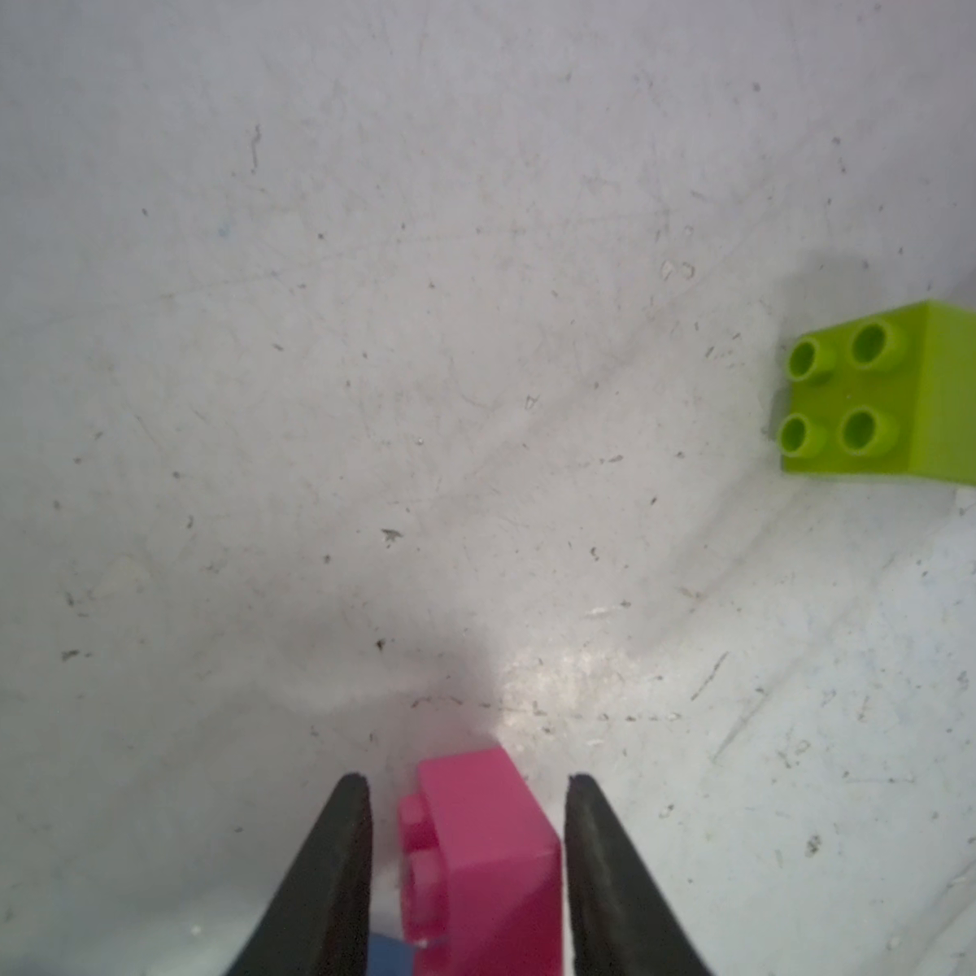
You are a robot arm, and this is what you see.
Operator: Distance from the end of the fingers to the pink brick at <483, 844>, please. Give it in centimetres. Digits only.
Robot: 0.7
